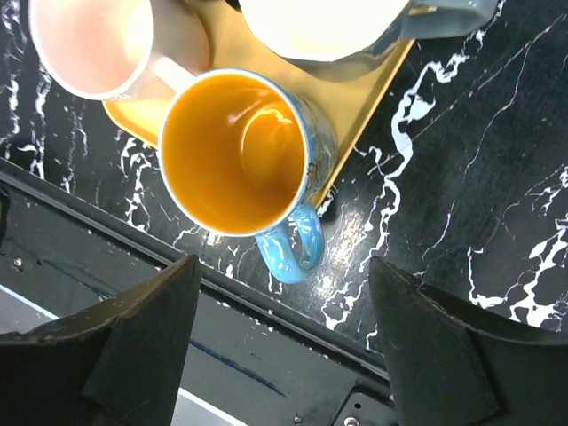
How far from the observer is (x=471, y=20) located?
17.0 centimetres

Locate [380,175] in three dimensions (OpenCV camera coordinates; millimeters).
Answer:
(73, -33, 275)

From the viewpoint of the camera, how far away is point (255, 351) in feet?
1.115

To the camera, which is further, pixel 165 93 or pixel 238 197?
pixel 165 93

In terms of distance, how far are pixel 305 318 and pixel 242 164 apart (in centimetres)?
15.0

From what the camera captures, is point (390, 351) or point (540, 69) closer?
point (390, 351)

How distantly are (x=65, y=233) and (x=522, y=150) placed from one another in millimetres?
428

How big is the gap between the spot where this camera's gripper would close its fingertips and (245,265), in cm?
18.0

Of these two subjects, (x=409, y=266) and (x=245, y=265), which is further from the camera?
(x=245, y=265)

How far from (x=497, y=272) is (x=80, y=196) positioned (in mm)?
391

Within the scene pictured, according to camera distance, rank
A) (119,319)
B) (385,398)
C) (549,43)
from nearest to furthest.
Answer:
(119,319)
(549,43)
(385,398)

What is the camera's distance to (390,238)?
0.931 ft

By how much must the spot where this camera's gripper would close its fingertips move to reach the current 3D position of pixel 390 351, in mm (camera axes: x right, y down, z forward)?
(37, 26, -33)

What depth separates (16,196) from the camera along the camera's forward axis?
0.374 m

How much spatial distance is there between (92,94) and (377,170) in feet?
0.680

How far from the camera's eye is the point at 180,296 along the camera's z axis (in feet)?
0.393

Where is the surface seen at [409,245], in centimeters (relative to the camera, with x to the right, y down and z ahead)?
(9.9, 2.3, 28.1)

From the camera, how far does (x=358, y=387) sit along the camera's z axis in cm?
31.9

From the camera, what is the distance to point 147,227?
0.342 metres

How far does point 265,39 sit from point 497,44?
17.4cm

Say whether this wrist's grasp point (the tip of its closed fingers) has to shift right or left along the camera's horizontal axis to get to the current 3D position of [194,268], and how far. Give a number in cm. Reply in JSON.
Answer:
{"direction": "left", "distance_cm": 3.5}

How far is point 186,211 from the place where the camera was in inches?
7.46

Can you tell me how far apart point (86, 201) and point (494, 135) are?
1.223 feet

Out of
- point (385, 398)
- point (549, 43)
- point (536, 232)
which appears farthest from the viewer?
point (385, 398)

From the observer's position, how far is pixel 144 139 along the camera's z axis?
303 millimetres

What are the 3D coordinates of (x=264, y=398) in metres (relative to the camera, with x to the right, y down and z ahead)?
(-0.024, 0.182, 0.347)

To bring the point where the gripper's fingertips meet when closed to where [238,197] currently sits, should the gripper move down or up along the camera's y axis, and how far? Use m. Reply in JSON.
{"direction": "up", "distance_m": 0.033}
